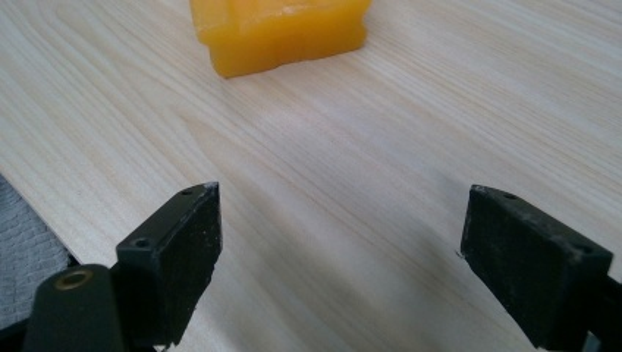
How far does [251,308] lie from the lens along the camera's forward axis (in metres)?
0.11

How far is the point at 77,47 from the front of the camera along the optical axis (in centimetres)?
15.8

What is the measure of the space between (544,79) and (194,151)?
0.15 m

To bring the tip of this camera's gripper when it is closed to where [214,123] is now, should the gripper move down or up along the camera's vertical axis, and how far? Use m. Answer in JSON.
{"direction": "up", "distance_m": 0.029}

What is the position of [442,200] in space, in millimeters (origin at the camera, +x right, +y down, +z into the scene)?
(50, 9, 121)

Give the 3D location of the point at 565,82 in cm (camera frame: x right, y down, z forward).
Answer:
(10.9, -4.0, 13.5)

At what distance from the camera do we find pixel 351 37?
139 mm

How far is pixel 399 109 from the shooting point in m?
0.14

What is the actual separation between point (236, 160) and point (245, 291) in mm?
51

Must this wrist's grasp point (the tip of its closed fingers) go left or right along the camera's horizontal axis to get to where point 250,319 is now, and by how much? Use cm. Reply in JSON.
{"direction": "left", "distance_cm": 3.0}

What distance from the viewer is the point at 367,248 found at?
4.62 inches

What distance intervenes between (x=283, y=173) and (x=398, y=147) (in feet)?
0.16

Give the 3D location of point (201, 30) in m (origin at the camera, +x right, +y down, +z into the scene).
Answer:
(-0.041, -0.055, 0.121)

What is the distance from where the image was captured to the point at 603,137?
127mm

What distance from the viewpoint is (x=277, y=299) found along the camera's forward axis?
11.3 cm

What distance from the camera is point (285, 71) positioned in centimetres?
14.5

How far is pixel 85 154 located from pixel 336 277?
119 mm

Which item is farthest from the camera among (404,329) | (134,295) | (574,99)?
(574,99)

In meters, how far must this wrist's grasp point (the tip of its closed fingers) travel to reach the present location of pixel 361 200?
0.02

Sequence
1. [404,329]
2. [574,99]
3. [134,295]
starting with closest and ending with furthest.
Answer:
[134,295], [404,329], [574,99]

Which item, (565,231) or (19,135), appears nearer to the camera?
(565,231)

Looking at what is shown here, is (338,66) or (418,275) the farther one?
(338,66)

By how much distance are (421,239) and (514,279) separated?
4.5cm

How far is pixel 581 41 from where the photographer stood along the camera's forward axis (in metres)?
0.14

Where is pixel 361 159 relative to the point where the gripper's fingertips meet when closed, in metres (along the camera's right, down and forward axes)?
(0.012, -0.013, 0.017)

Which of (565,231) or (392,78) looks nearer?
(565,231)

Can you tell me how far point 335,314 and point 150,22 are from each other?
0.16 m
